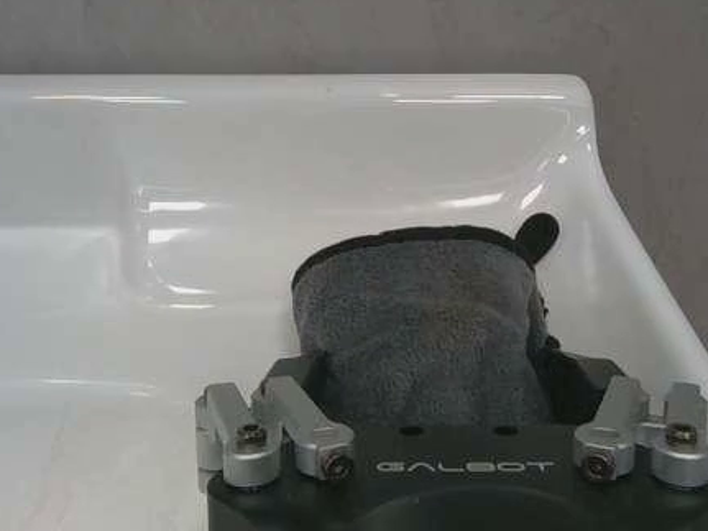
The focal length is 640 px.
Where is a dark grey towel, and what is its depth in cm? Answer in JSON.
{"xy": [424, 316], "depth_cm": 19.8}
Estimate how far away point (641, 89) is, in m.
0.348
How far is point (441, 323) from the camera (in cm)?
19.7
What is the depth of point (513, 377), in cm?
19.5
